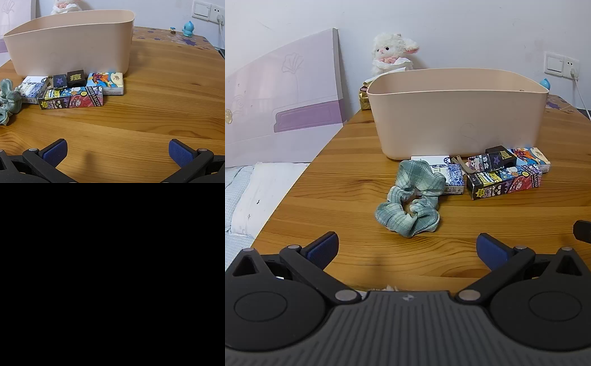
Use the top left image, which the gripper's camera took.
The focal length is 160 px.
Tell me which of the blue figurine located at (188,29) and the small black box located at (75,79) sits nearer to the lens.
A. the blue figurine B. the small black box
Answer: B.
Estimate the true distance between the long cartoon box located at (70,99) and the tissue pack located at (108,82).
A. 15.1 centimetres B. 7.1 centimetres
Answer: B.
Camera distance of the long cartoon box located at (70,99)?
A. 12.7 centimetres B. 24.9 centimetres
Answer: B.
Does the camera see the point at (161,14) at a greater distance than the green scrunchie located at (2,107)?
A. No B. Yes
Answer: B.
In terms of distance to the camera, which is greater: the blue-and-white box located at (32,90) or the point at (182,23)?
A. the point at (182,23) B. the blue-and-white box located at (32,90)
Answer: A.
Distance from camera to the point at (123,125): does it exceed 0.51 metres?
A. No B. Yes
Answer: A.
